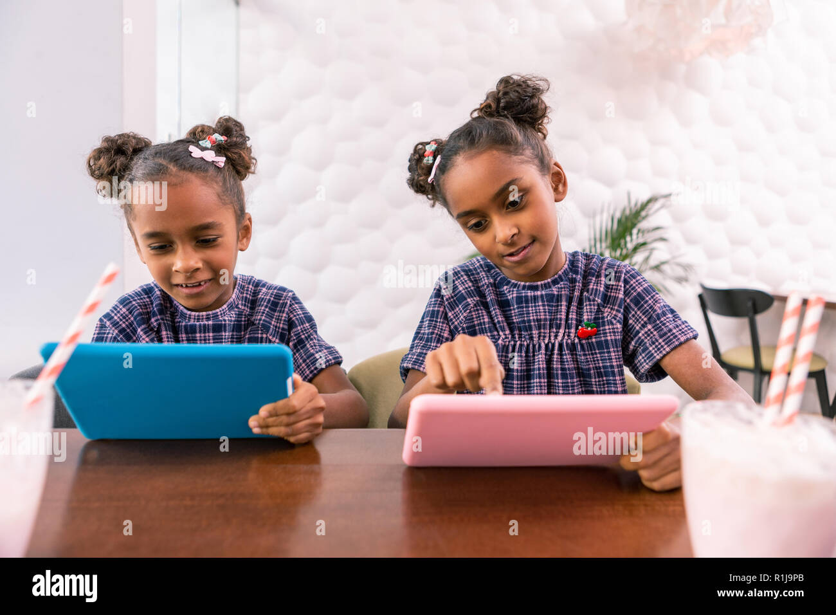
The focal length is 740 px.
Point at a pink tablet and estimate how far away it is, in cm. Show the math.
Pixel: (531, 429)
Opposite edges: (406, 437), (674, 412)
Apparent size = √((674 − 406)² + (437 − 412)²) = 269 px
Physical size ≈ 22.1 cm
Distance from the camera = focal length × physical size / apparent size = 740 × 22.1 / 269 = 60.8 cm
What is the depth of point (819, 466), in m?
0.451
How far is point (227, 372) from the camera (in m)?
0.684
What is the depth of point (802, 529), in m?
0.457
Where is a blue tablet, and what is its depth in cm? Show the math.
Pixel: (172, 388)
Opposite edges: (58, 393), (292, 383)
Apparent size = √((292 − 58)² + (393 − 383)²) = 234 px
Physical size ≈ 22.0 cm
Distance from the camera = focal length × physical size / apparent size = 740 × 22.0 / 234 = 69.6 cm
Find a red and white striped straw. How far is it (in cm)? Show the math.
Pixel: (71, 338)
Opposite edges: (27, 406), (114, 264)
Apparent size = √((114 − 27)² + (406 − 264)²) = 167 px
Physical size ≈ 11.6 cm
Distance from the camera = focal length × physical size / apparent size = 740 × 11.6 / 167 = 51.4 cm
